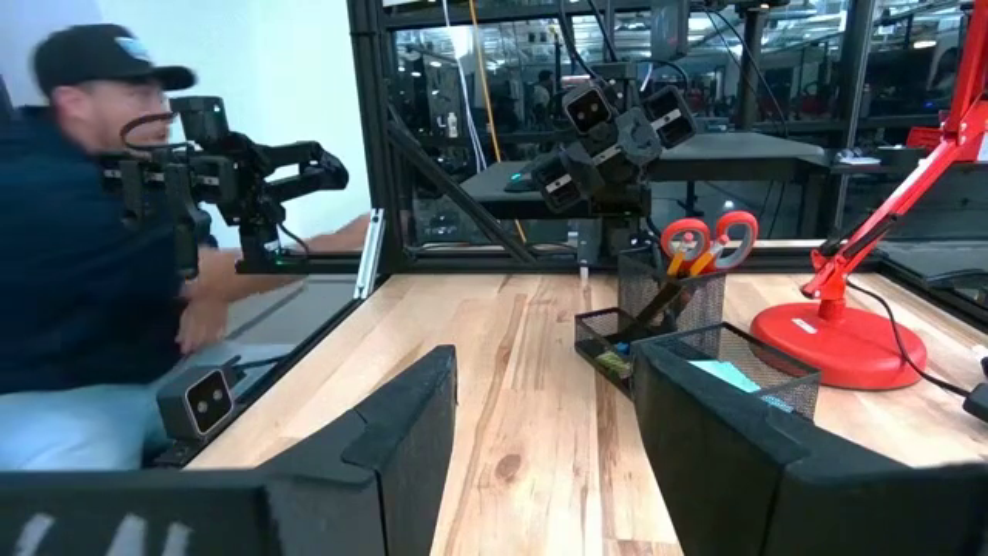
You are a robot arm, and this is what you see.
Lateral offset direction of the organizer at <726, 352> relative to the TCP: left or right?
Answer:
right
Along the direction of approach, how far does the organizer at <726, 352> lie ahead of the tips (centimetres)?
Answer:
33.0 centimetres
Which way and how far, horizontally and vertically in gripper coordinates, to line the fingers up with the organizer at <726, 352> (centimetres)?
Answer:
right 20.4 centimetres and down 17.9 centimetres
